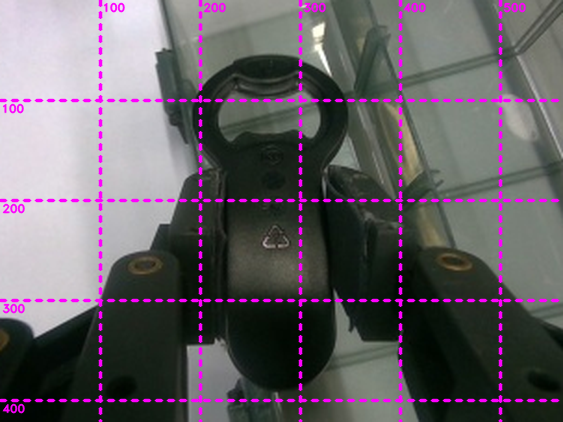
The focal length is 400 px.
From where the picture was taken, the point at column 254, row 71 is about 4.0 inches away.
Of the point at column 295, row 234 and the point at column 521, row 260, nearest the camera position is the point at column 295, row 234.
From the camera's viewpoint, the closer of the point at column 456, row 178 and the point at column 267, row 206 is the point at column 267, row 206.
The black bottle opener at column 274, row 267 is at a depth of 3.3 inches.
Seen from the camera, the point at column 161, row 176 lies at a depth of 6.4 inches.
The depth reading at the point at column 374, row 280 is 3.1 inches.
